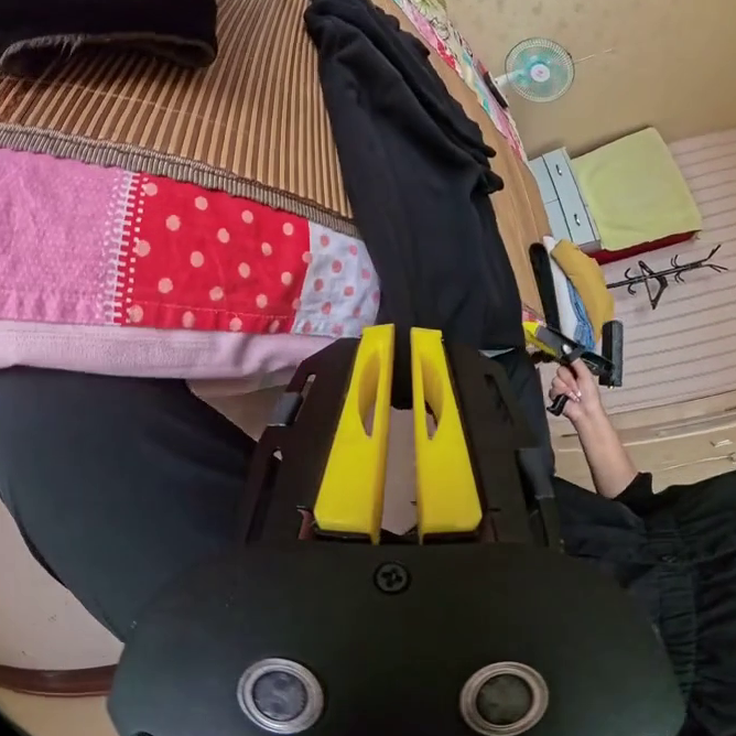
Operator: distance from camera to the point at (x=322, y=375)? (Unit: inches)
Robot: About 4 in.
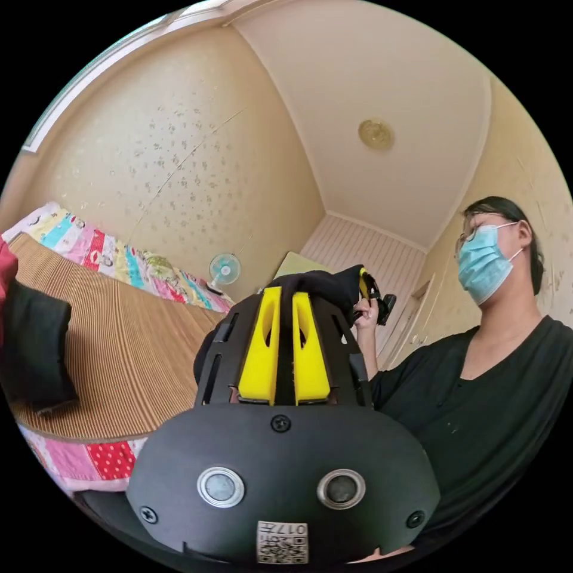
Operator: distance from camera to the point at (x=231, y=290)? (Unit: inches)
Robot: About 96 in.
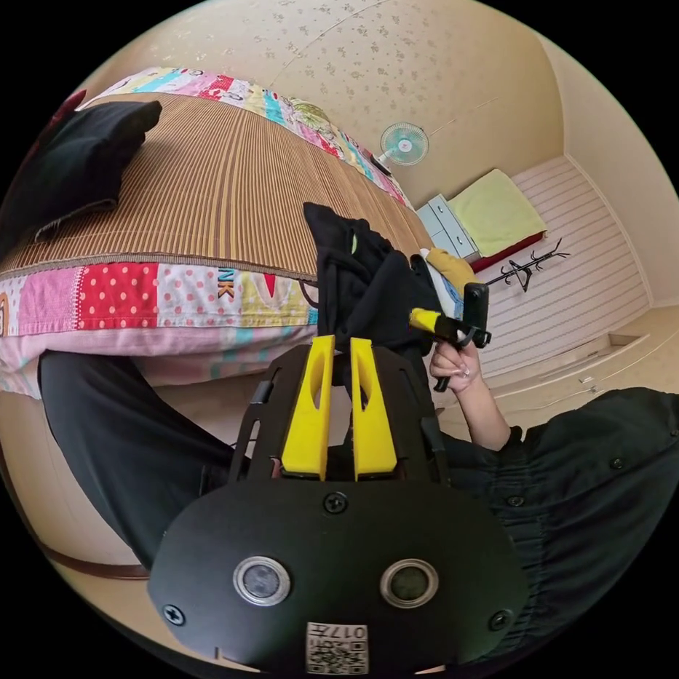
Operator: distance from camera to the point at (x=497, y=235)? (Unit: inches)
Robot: About 67 in.
